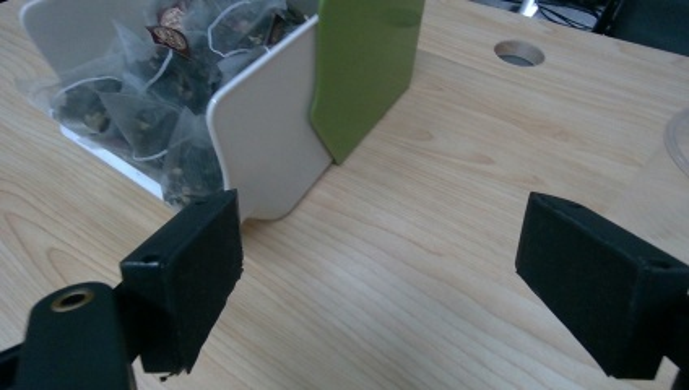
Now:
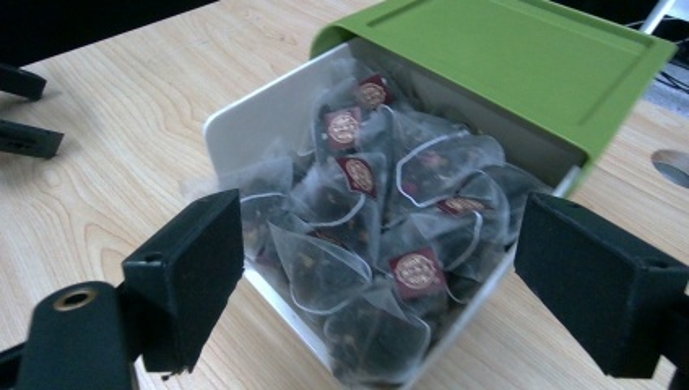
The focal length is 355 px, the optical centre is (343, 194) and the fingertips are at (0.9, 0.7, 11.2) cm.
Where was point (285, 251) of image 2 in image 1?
[118, 115]
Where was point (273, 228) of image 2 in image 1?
[102, 95]
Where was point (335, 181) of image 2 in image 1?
[152, 48]
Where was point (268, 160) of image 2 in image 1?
[107, 55]
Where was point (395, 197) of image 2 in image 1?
[210, 57]
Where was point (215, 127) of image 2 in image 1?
[33, 14]
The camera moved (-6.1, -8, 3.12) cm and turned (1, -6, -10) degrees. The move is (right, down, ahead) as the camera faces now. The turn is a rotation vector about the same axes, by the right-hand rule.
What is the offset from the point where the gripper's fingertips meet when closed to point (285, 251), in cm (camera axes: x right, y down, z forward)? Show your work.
Match in image 1: (118, 115)
Lens distortion: small
Corrected for the turn = (118, 115) rotated by (-1, 6, 10) degrees = (183, 93)
Parallax in y = 93 - 251 = -158 px
Pixels from centre = 93 - 194 = -101 px
Depth = (focal length * move down - pixels from centre * move ahead) / parallax = (355 * (-8) - (-101) * 3.12) / (-158) = (-2840 - (-315.12)) / (-158) = -2524.88 / (-158) = 16.0 cm
Right of the camera = (x - centre x) * depth / focal length = (285 - 343) * 16.0 / 355 = -2.6 cm
Down from the camera = (y - centre y) * depth / focal length = (251 - 194) * 16.0 / 355 = 2.6 cm
Offset = (right, down, depth) - fingertips = (-2.6, 2.6, 16.0) - (0.9, 0.7, 11.2) = (-3.5, 1.9, 4.8) cm
Would the fingertips close on that exact spot? no
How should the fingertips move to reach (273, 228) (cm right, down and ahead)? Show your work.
Match in image 1: (102, 95)
Lens distortion: small
Corrected for the turn = (102, 95) rotated by (-1, 6, 10) degrees = (172, 73)
Parallax in y = 73 - 228 = -155 px
Pixels from centre = 73 - 194 = -121 px
Depth = (focal length * move down - pixels from centre * move ahead) / parallax = (355 * (-8) - (-121) * 3.12) / (-155) = (-2840 - (-377.52)) / (-155) = -2462.48 / (-155) = 15.9 cm
Right of the camera = (x - centre x) * depth / focal length = (273 - 343) * 15.9 / 355 = -3.1 cm
Down from the camera = (y - centre y) * depth / focal length = (228 - 194) * 15.9 / 355 = 1.5 cm
Offset = (right, down, depth) - fingertips = (-3.1, 1.5, 15.9) - (0.9, 0.7, 11.2) = (-4.0, 0.8, 4.7) cm
Would the fingertips close on that exact spot? no
